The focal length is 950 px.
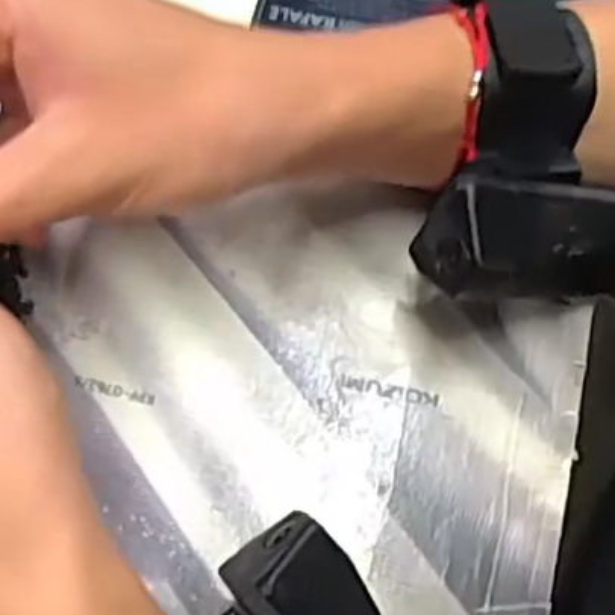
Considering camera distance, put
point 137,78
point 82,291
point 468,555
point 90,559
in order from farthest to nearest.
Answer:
point 82,291 > point 468,555 > point 137,78 > point 90,559

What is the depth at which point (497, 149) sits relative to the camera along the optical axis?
29.1 centimetres

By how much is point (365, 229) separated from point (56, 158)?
0.406 ft

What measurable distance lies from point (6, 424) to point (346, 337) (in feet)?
0.462

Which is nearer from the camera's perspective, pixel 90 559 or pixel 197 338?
pixel 90 559

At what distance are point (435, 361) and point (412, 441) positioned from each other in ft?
0.092

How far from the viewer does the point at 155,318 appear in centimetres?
30.8

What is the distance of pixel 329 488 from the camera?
0.286 meters

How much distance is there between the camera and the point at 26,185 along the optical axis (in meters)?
0.230

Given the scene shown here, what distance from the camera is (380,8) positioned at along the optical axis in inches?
14.20

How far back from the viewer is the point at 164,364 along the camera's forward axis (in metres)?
0.302

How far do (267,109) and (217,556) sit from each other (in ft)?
0.420

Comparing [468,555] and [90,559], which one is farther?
[468,555]

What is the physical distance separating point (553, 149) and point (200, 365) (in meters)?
0.126

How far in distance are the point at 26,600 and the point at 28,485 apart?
0.023 m

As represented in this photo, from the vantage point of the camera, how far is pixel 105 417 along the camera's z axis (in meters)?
0.292

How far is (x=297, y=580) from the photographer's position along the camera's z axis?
220 millimetres

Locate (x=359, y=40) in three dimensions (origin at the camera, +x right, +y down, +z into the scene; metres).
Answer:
(0.014, -0.075, 0.277)

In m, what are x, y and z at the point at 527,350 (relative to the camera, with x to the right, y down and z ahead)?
(0.069, 0.014, 0.310)

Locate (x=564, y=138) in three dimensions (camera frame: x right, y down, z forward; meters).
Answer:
(0.075, -0.050, 0.296)

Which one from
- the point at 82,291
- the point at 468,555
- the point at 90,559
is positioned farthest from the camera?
the point at 82,291

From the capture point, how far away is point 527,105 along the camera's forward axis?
0.285 meters

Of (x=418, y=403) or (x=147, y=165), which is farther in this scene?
(x=418, y=403)
